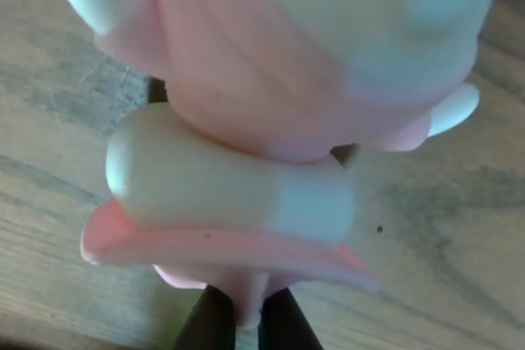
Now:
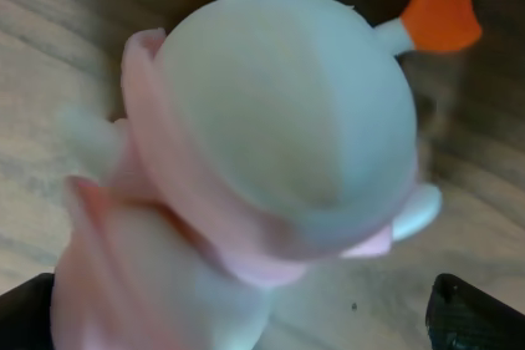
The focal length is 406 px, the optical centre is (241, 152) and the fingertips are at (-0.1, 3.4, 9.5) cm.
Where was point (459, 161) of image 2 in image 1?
[506, 57]
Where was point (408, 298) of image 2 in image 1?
[438, 220]
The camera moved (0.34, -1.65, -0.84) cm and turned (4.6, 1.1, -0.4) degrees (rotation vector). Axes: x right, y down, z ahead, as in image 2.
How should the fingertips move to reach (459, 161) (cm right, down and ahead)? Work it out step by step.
In image 1: (506, 57)
Lens distortion: small
Without the rotation = (506, 57) rotated by (-4.6, -1.1, 0.4) degrees = (492, 94)
Disparity in y = 94 - 161 = -67 px
Pixels from centre = 94 - 152 = -58 px
Depth = (focal length × move down - pixels from centre × move ahead) / disparity = (406 × (-1.65) - (-58) × (-0.84)) / (-67) = (-669.9 - 48.72) / (-67) = -718.62 / (-67) = 10.7 cm
Right of the camera = (x - centre x) × depth / focal length = (459 - 241) × 10.7 / 406 = 5.7 cm
Down from the camera = (y - centre y) × depth / focal length = (161 - 152) × 10.7 / 406 = 0.2 cm
Offset = (right, down, depth) - fingertips = (5.7, 0.2, 10.7) - (-0.1, 3.4, 9.5) = (5.8, -3.2, 1.2) cm
Between the fingers? no
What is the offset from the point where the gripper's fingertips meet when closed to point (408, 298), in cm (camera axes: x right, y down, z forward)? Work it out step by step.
In image 1: (438, 220)
Lens distortion: small
Without the rotation = (438, 220) rotated by (-4.6, -1.1, 0.4) degrees = (431, 255)
Disparity in y = 255 - 298 = -43 px
Pixels from centre = 255 - 152 = 103 px
Depth = (focal length × move down - pixels from centre × move ahead) / disparity = (406 × (-1.65) - 103 × (-0.84)) / (-43) = (-669.9 - (-86.52)) / (-43) = -583.38 / (-43) = 13.6 cm
Right of the camera = (x - centre x) × depth / focal length = (408 - 241) × 13.6 / 406 = 5.6 cm
Down from the camera = (y - centre y) × depth / focal length = (298 - 152) × 13.6 / 406 = 4.9 cm
Offset = (right, down, depth) - fingertips = (5.6, 4.9, 13.6) - (-0.1, 3.4, 9.5) = (5.7, 1.5, 4.1) cm
Between the fingers? no
